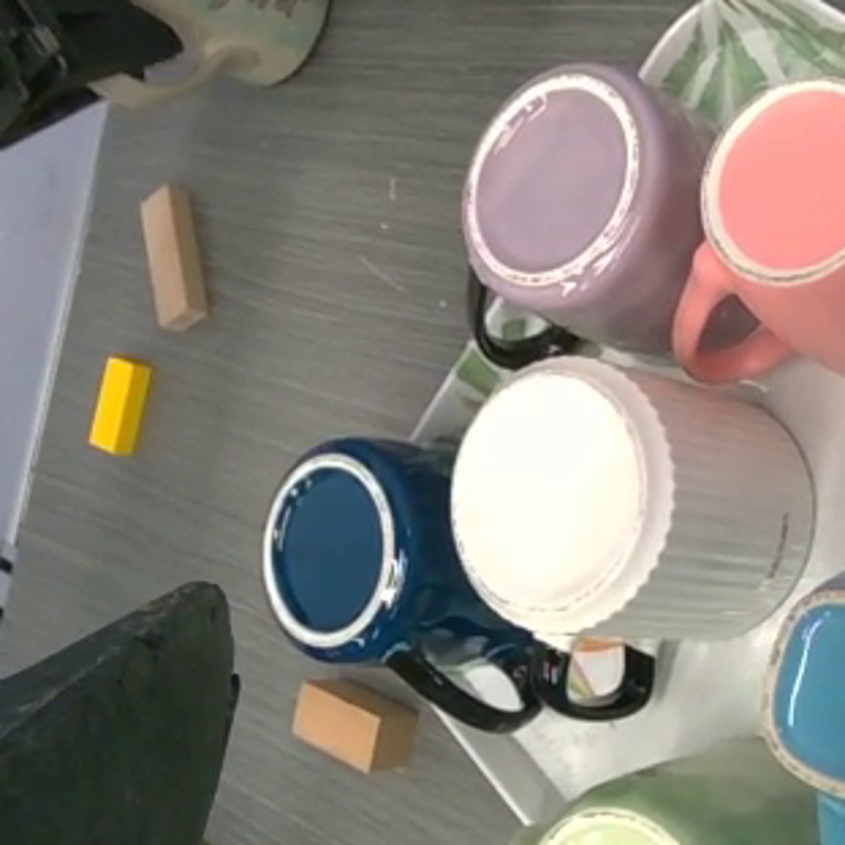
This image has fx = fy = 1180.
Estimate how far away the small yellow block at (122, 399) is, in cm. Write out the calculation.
Real size ≈ 4.9 cm
Endpoints: (112, 451), (130, 363)
Size in pixels = √((130 - 112)² + (451 - 363)²) = 90 px
Distance = focal length × real size / size in pixels = 1180 × 4.9 / 90 = 64.2 cm
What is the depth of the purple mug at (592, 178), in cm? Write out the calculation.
Real size ≈ 8.1 cm
Endpoints: (551, 322), (624, 72)
Size in pixels = √((624 - 551)² + (322 - 72)²) = 260 px
Distance = focal length × real size / size in pixels = 1180 × 8.1 / 260 = 36.8 cm
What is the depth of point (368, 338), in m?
0.55
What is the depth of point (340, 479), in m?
0.42
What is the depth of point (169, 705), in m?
0.13
